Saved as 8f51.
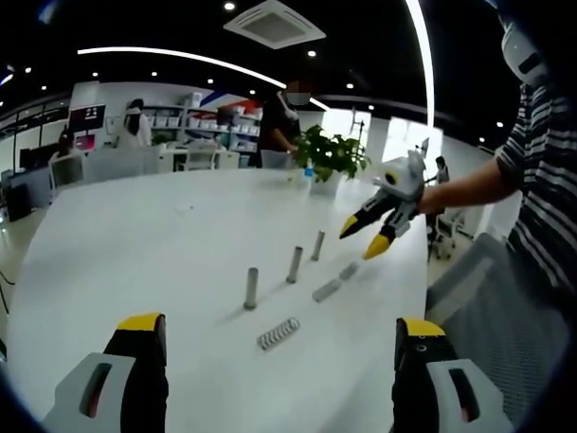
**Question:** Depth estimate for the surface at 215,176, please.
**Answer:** approx. 97.3 cm

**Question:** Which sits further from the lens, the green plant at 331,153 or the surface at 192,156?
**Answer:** the surface at 192,156

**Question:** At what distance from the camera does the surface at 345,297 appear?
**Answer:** approx. 27.2 cm

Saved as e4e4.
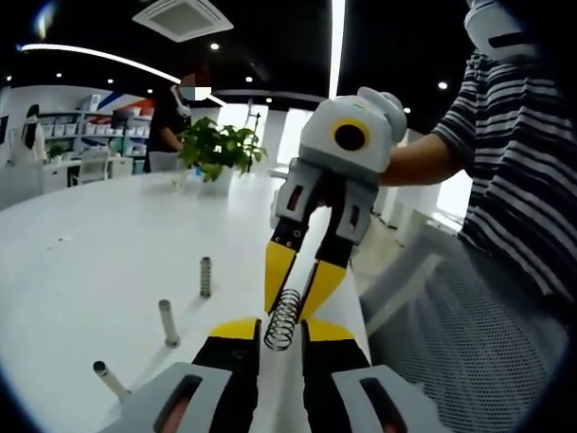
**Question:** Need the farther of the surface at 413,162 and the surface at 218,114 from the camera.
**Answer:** the surface at 218,114

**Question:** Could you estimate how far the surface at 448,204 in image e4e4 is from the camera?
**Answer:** approx. 330.9 cm

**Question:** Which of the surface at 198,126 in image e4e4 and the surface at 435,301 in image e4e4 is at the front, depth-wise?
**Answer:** the surface at 435,301 in image e4e4

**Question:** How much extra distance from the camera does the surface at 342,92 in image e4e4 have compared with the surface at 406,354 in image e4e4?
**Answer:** approx. 354.6 cm

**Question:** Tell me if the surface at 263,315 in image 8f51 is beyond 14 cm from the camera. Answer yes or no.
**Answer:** yes

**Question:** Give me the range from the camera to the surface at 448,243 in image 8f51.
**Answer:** approx. 286.0 cm

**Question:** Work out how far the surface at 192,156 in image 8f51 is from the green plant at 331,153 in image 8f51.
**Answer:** approx. 246.4 cm

